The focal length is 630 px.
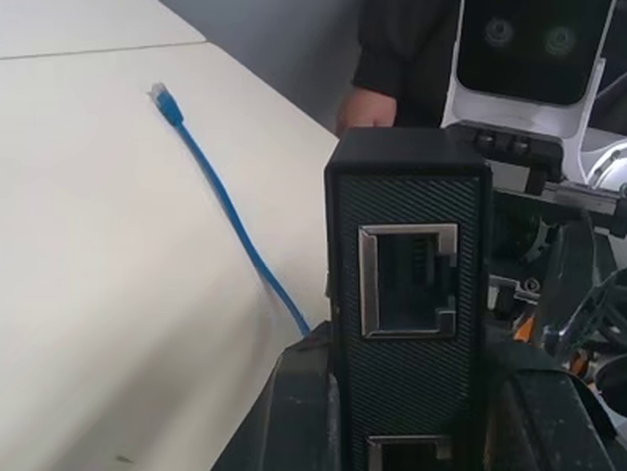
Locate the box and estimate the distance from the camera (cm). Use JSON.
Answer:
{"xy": [406, 340], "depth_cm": 8.0}

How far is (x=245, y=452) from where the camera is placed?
67mm

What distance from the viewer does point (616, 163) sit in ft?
0.911

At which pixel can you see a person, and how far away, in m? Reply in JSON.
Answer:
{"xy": [400, 8], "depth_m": 0.823}

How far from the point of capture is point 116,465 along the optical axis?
21.8 centimetres

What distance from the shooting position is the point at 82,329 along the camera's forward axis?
0.259 meters

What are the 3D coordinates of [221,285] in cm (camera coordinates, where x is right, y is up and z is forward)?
(-4.9, -2.7, 33.8)

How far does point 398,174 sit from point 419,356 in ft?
0.078

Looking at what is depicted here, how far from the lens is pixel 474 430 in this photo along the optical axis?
0.266ft

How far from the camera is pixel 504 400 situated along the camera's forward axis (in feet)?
0.241

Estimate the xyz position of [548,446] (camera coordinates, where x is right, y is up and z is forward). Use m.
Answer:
(0.024, -0.022, 0.061)

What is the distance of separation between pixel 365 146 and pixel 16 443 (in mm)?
174

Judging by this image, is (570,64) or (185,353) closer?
(570,64)

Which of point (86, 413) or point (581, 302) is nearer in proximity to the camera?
point (581, 302)

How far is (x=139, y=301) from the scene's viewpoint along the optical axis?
11.48 inches

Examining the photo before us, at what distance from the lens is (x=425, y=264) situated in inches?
3.14

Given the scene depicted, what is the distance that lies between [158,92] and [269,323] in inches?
8.94

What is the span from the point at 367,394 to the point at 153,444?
0.176m

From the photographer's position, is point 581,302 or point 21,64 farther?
point 21,64
